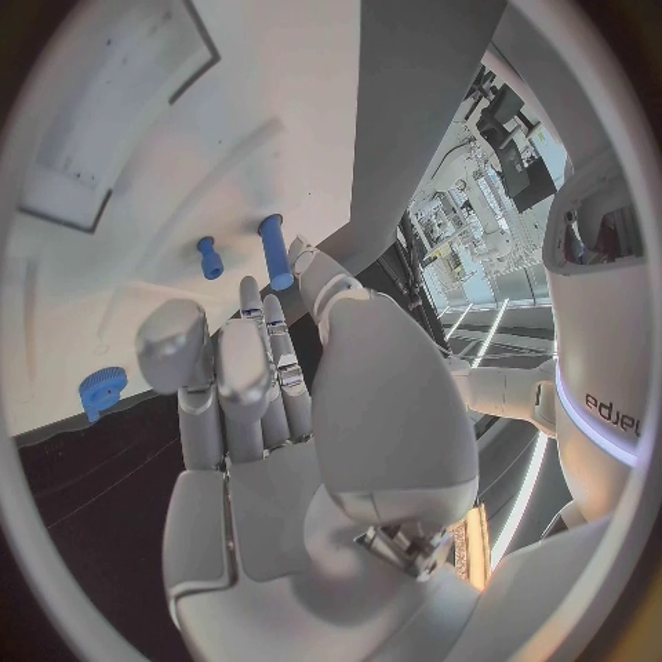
| farther from camera (the spot at x=350, y=218 vs the long blue peg located at x=275, y=251) | The spot at x=350, y=218 |
| Euclidean distance the small blue peg located at x=210, y=254 to the spot at x=350, y=218 | 19.0 centimeters |
| the small blue peg located at x=210, y=254 camera depth | 10.0 centimeters |
